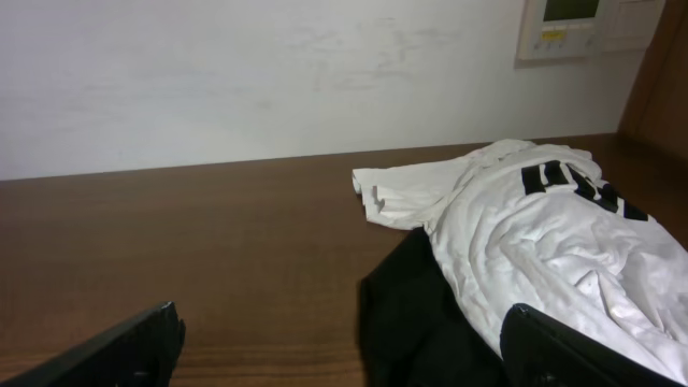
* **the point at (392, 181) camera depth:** 20.2in
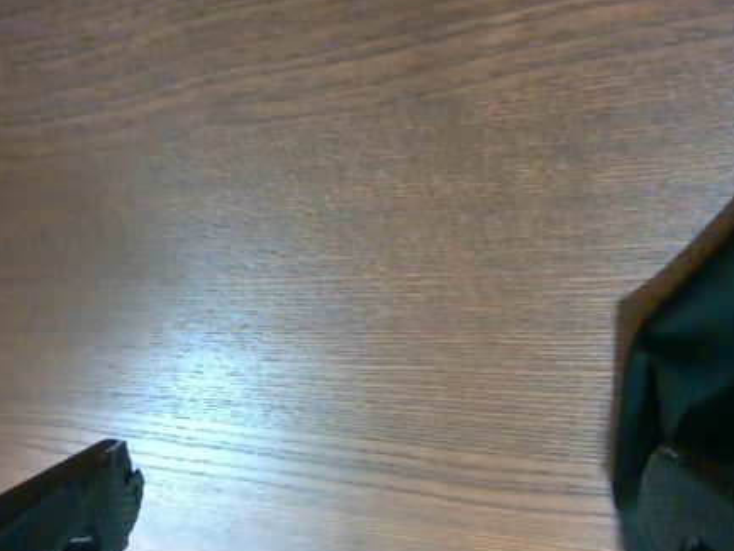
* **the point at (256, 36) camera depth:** 7.0in
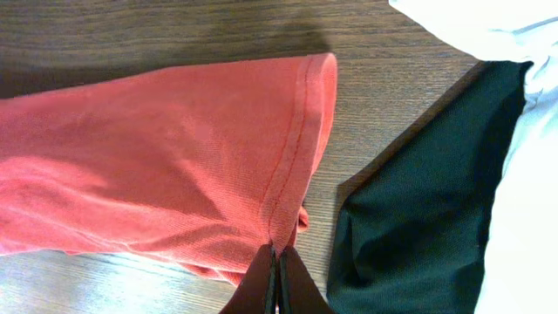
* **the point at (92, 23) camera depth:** 7.5in
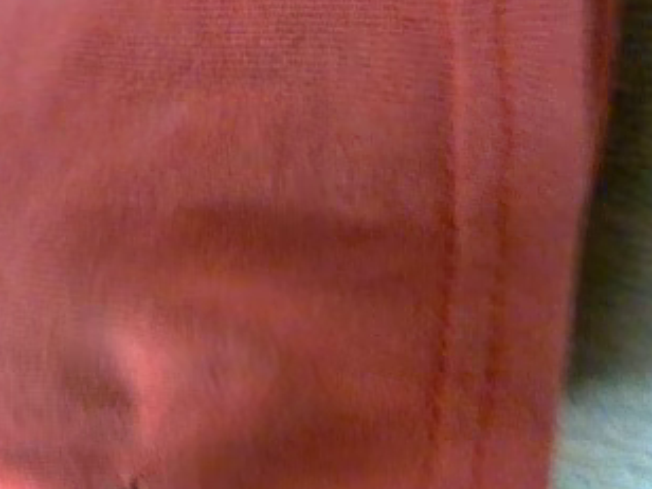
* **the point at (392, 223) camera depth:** 4.0in
